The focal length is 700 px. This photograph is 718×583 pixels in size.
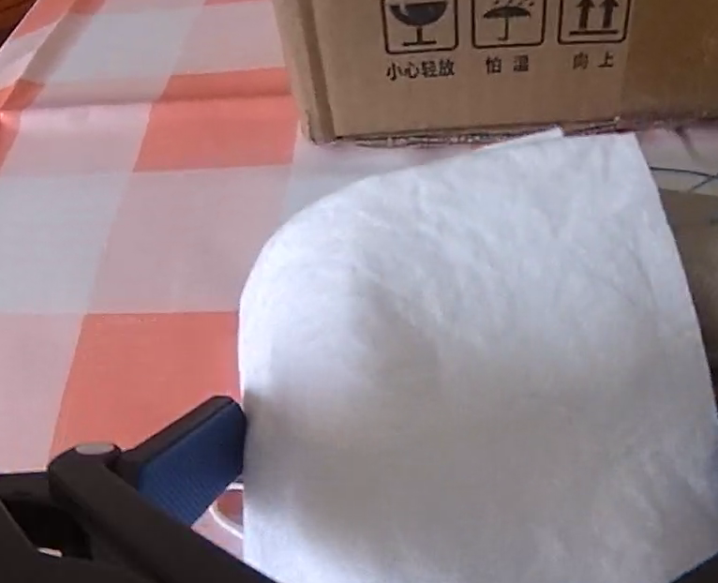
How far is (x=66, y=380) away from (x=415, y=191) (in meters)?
0.107

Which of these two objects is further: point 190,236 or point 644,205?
point 190,236

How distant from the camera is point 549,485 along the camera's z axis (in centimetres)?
11.2

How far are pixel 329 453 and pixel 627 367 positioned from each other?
0.055 metres

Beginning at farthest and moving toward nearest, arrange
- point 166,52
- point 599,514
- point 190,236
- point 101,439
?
1. point 166,52
2. point 190,236
3. point 101,439
4. point 599,514

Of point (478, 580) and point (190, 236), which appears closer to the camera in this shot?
point (478, 580)

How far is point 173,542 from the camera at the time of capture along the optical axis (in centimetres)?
7.6

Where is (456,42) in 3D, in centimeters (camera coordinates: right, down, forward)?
(2.6, -6.9, 18.5)

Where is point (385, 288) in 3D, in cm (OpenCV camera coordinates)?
(0.5, -0.1, 13.3)

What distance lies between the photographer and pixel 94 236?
207mm

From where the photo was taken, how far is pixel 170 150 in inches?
8.98

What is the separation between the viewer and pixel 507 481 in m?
0.113

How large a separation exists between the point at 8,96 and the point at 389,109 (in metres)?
0.165

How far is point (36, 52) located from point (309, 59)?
0.534ft

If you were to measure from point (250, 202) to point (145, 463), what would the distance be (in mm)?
116

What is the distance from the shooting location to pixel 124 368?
17.7 cm

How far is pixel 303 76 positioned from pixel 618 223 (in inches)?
4.18

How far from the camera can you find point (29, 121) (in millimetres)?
244

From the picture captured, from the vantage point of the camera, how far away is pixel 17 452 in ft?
0.534

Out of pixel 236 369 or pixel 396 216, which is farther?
pixel 236 369

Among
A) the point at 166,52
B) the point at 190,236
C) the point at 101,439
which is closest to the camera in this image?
the point at 101,439

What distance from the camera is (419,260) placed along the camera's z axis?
135 mm

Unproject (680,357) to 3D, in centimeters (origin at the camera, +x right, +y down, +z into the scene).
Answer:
(5.8, 1.3, 11.7)
